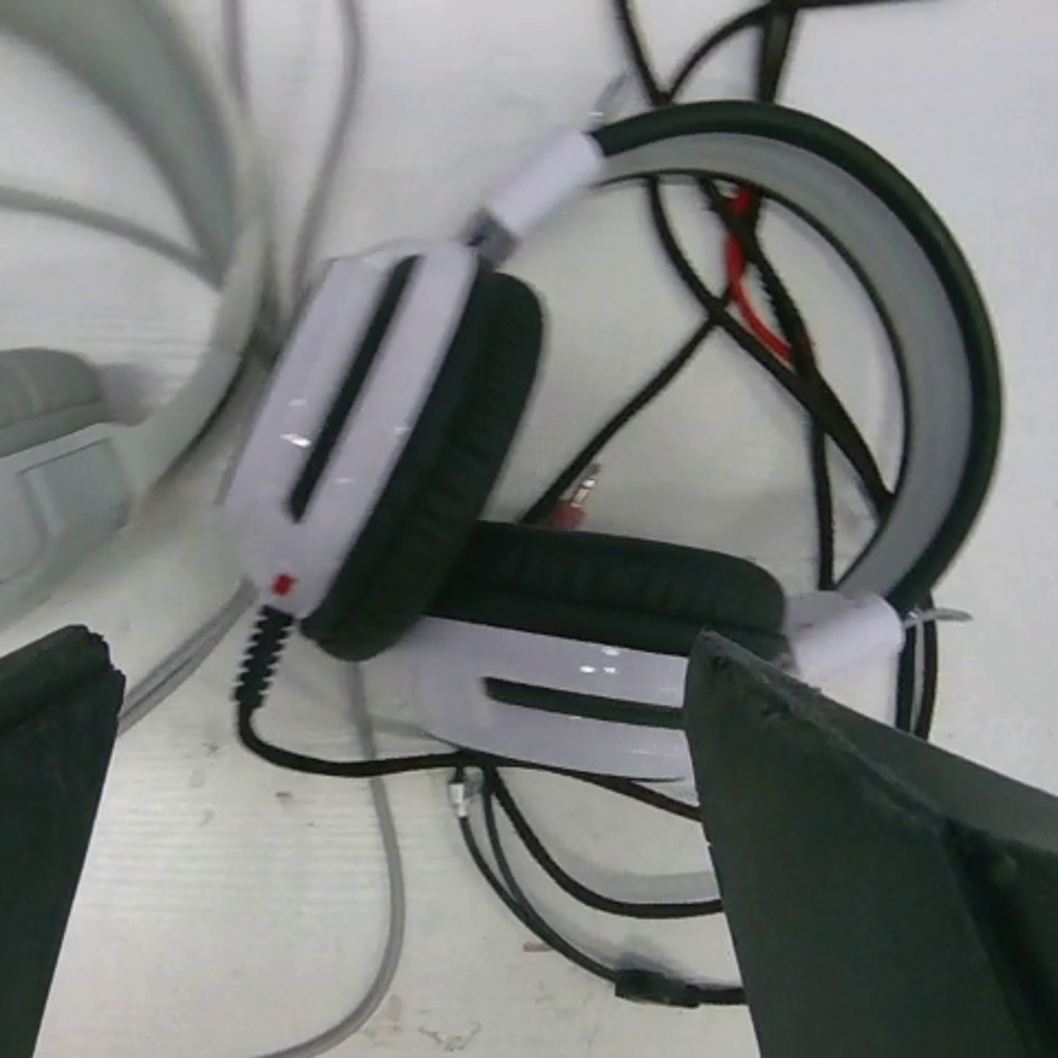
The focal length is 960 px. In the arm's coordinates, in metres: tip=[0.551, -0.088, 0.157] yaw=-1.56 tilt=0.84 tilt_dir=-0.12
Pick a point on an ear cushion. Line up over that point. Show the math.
Ear cushion: at (426, 512)
Where the gripper would land: (368, 608)
Offset right in the image ≈ 0.010 m
Offset up in the image ≈ 0.021 m
Image right, in the arm's axes = (cos(yaw), sin(yaw)) = (cos(-1.56), sin(-1.56)) = (0.011, -1.000)
Image up, in the arm's axes = (-sin(yaw), cos(yaw)) = (1.000, 0.011)
Move = offset right × image right + offset up × image up = 0.010 × (0.011, -1.000) + 0.021 × (1.000, 0.011) = (0.021, -0.010) m
Target = tip + move = (0.551, -0.088) + (0.021, -0.010) = (0.572, -0.098) m
Distance to move = √(0.021² + (-0.010)²) = 0.023 m
Lined up before moving (within 0.02 m)? 0.023 ≥ 0.02, so no
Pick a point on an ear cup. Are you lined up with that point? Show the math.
Ear cup: at (627, 594)
Where the gripper would land: (368, 608)
Offset right in the image ≈ 0.053 m
Offset up in the image ≈ 0.003 m
Image right, in the arm's axes = (cos(yaw), sin(yaw)) = (cos(-1.56), sin(-1.56)) = (0.011, -1.000)
Image up, in the arm's axes = (-sin(yaw), cos(yaw)) = (1.000, 0.011)
Move = offset right × image right + offset up × image up = 0.053 × (0.011, -1.000) + 0.003 × (1.000, 0.011) = (0.004, -0.053) m
Target = tip + move = (0.551, -0.088) + (0.004, -0.053) = (0.555, -0.141) m
Distance to move = √(0.004² + (-0.053)²) = 0.053 m
Lined up (within 0.02 m)? 0.053 ≥ 0.02, so no
